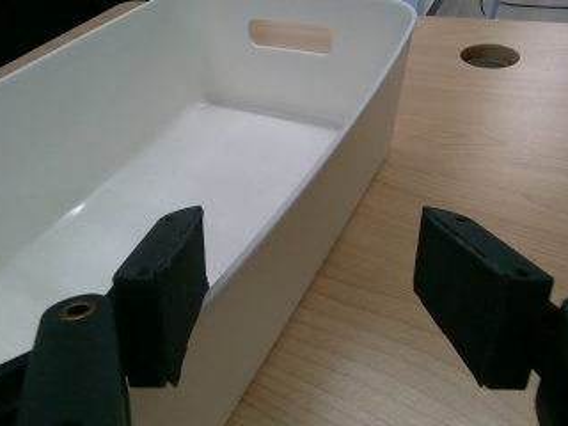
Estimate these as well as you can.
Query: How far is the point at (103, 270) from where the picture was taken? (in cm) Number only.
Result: 23.2
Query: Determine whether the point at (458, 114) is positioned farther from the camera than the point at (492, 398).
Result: yes
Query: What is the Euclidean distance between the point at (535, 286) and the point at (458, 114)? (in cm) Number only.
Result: 26.6
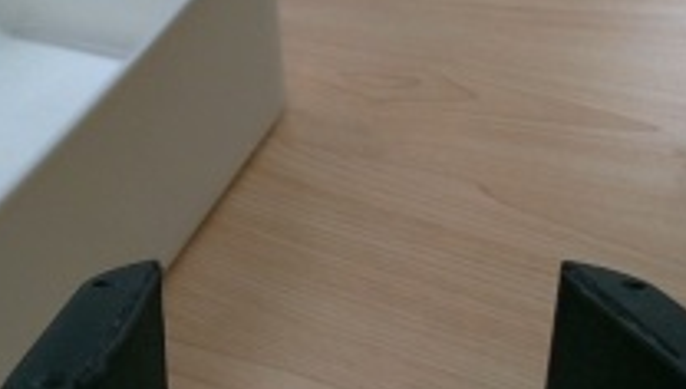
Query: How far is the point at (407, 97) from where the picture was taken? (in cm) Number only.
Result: 31.6
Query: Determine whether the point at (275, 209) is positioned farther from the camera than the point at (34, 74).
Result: no
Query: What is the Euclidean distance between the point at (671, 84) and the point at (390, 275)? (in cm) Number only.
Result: 14.9
